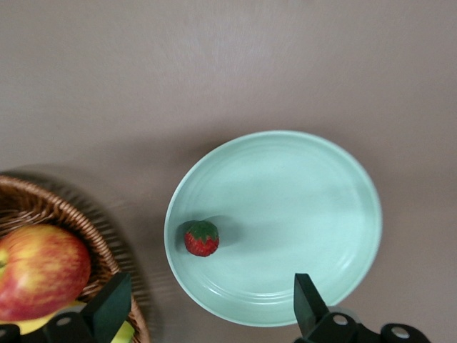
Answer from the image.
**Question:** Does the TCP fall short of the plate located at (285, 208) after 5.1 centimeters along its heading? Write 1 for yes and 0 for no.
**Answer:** 1

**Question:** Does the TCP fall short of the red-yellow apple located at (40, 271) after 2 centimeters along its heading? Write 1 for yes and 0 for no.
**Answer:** 1

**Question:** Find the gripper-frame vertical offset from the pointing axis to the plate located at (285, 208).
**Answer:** 20 millimeters up

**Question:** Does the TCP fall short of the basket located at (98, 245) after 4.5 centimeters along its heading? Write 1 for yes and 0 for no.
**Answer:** 1

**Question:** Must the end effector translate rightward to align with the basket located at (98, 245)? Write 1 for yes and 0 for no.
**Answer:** 0

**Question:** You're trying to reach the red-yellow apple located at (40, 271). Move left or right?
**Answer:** left

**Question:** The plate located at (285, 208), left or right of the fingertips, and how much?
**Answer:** 63 millimeters to the right

